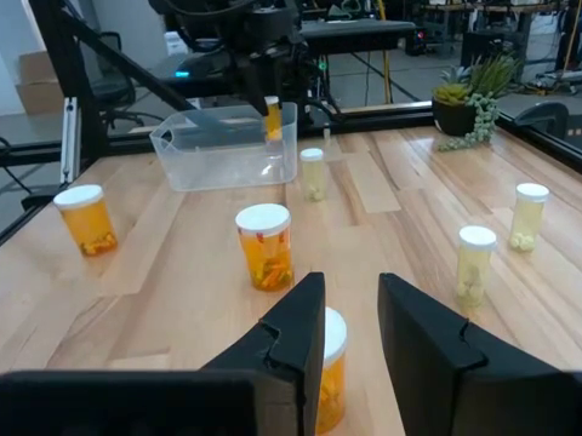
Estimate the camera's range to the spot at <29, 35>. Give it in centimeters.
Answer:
464.8 cm
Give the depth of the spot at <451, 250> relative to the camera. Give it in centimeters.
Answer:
37.5 cm
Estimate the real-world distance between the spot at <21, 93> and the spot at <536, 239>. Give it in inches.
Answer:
224.1 in
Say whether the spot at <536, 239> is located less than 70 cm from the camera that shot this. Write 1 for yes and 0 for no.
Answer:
1
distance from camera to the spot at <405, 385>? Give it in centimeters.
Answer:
8.4 cm
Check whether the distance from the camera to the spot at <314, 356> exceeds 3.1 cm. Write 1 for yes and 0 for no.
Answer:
1
